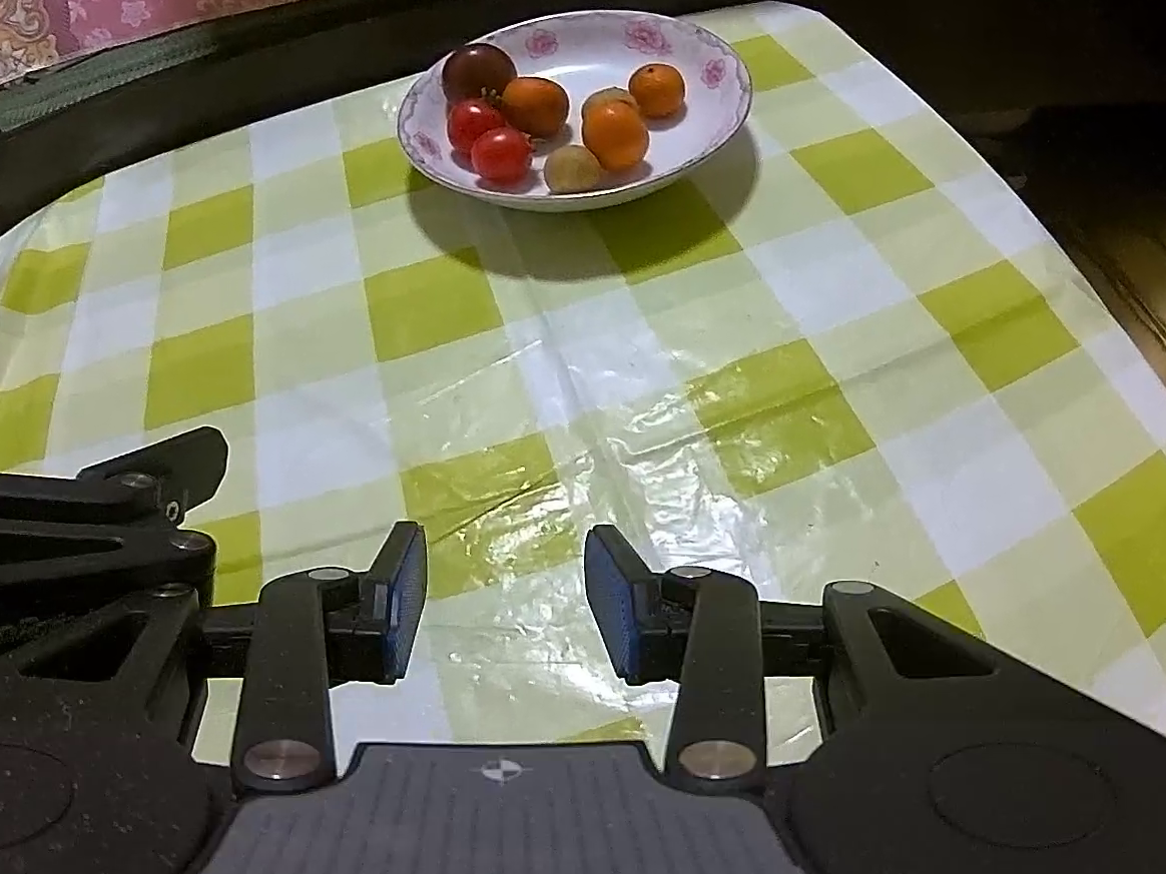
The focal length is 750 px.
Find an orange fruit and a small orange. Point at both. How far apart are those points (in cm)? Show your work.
Orange fruit: at (531, 100), depth: about 37.0 cm
Small orange: at (614, 132), depth: about 33.9 cm
Difference across the image: about 4.7 cm
Depth difference = 37.0 - 33.9 = 3.1 cm
Straight-line distance = sqrt(difference across the image^2 + depth difference^2) = sqrt(4.7^2 + 3.1^2) = 5.6 cm
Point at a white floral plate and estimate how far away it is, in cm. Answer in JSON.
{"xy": [581, 50], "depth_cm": 42.5}
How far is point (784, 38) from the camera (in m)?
0.42
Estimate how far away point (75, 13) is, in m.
0.41
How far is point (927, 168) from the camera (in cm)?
32.9
